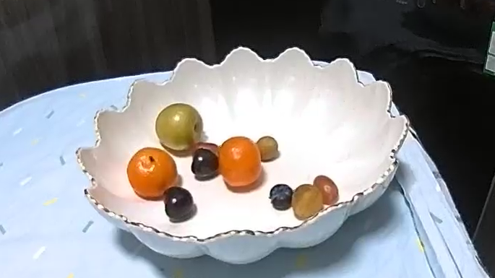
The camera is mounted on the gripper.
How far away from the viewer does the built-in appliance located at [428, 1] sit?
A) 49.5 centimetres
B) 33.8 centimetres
A)
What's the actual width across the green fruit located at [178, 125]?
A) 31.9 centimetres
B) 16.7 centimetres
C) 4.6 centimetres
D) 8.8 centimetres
C)
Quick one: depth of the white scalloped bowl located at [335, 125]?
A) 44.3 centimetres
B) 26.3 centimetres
A)
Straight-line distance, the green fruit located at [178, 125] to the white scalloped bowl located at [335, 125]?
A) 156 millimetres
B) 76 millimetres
A)
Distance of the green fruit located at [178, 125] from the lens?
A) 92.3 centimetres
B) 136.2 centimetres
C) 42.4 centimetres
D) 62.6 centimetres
C)
